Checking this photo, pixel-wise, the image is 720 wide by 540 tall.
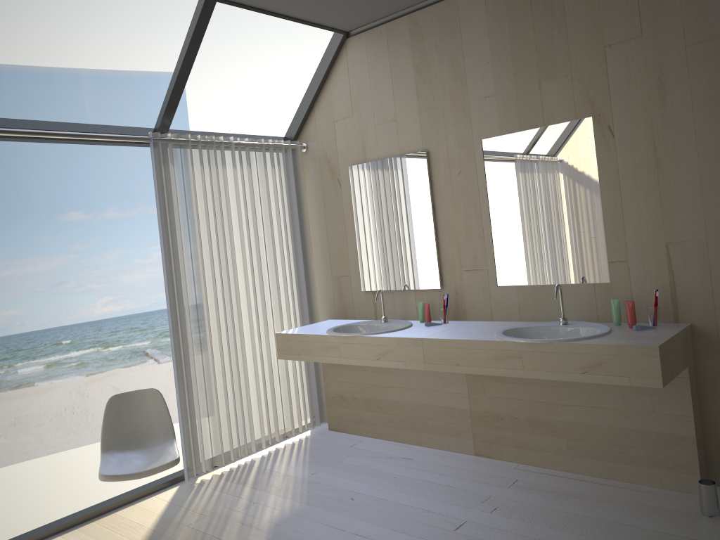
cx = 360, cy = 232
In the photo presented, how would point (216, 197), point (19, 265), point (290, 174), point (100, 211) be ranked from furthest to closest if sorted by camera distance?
point (100, 211), point (19, 265), point (290, 174), point (216, 197)

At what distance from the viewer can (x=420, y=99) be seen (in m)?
3.91

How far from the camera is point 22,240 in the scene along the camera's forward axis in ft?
40.7

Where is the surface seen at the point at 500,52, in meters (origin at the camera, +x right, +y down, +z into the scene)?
(0.80, -1.02, 3.53)

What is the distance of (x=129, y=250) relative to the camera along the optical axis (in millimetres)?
13487

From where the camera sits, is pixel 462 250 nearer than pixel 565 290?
No

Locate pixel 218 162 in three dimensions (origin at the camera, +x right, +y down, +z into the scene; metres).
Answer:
(-0.92, -0.46, 4.06)

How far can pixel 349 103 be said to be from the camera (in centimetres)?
430

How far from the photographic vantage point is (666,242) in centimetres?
302

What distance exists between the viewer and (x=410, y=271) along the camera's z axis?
402 cm

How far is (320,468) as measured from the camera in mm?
3726

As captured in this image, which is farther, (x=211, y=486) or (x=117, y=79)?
(x=117, y=79)

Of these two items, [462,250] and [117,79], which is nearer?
[462,250]

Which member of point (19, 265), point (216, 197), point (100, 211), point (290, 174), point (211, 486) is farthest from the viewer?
point (100, 211)

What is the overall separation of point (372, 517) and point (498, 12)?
2771 mm

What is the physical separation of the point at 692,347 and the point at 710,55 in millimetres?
1361

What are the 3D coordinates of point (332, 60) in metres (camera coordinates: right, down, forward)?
(-0.19, -1.20, 4.33)

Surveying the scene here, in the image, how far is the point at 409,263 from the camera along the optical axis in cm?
403

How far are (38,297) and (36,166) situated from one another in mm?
2646

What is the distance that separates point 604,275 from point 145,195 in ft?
39.8

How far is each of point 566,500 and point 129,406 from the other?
2246mm

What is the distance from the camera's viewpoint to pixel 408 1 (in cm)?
380

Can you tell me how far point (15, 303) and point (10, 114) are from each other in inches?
148
